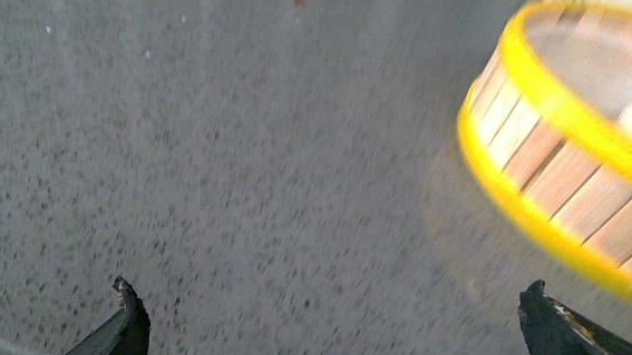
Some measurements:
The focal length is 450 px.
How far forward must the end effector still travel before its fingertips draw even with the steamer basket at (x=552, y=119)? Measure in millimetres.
137

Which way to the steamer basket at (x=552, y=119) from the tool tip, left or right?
right

